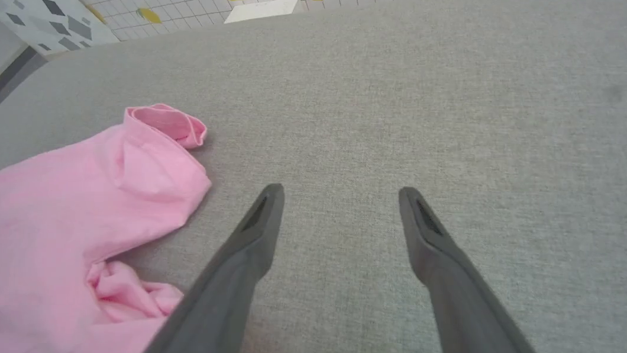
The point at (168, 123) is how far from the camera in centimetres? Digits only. 22.5
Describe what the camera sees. Two dark gripper fingers reach over a plain grey surface. A crumpled pink cloth lies on the left, and a strip of white patterned material with some yellow marks runs along the top edge.
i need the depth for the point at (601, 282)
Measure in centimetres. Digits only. 12.7
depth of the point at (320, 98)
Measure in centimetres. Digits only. 23.9
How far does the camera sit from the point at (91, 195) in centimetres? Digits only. 19.5
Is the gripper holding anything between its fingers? No, it's empty.
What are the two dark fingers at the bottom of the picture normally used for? Gripping and picking things up.
